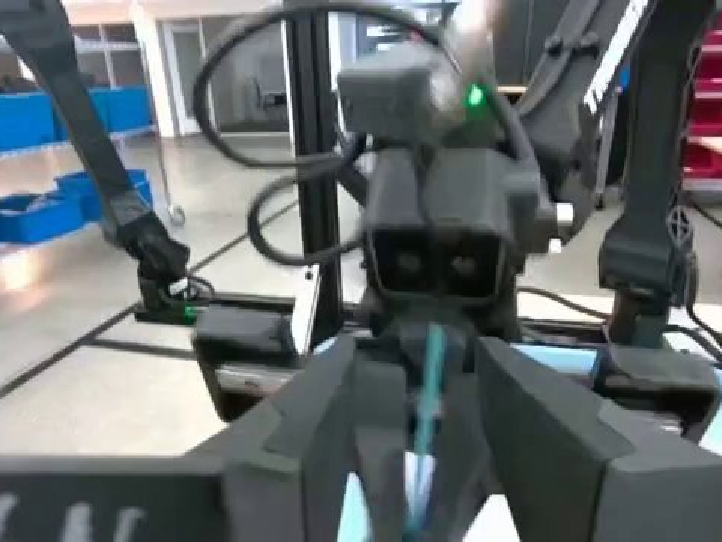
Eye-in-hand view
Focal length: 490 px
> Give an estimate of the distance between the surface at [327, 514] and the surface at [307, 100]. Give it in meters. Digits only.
0.461
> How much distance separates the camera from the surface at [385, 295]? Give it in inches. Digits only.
6.9
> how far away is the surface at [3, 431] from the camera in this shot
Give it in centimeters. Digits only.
168.8
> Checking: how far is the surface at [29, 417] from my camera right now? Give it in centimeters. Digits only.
174.9
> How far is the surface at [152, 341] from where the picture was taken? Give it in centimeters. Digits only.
220.0
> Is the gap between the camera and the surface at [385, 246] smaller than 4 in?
No
